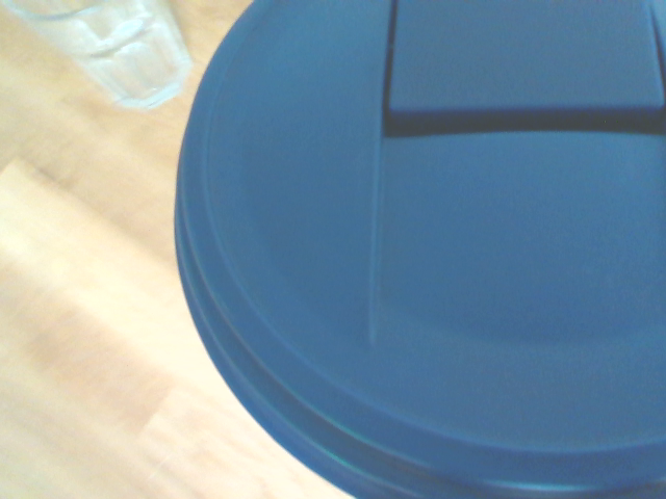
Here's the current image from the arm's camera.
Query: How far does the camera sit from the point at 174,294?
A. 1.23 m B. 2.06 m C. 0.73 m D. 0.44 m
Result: D. 0.44 m
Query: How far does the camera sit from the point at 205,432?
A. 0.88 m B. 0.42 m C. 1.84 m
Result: B. 0.42 m
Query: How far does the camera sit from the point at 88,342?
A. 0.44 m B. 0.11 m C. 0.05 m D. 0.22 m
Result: A. 0.44 m
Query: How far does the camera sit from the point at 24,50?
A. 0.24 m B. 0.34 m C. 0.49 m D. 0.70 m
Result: C. 0.49 m
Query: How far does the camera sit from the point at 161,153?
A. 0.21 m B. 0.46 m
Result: B. 0.46 m
